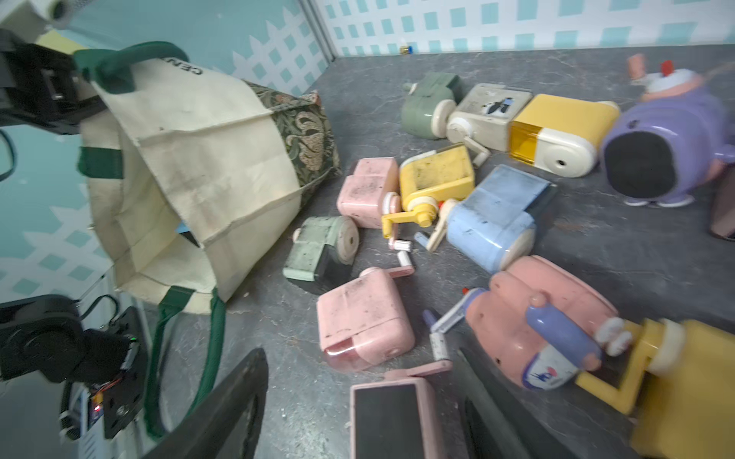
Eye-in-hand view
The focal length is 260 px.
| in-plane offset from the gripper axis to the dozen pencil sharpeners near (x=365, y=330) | 0.1 centimeters right, 10.2 centimeters down |
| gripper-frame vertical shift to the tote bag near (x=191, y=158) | 2.1 centimeters up |
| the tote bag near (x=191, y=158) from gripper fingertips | 29.6 centimeters |
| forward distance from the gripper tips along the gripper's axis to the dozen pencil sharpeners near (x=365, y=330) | 11.2 centimeters |
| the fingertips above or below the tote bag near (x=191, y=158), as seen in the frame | below |
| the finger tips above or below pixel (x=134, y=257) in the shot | below |
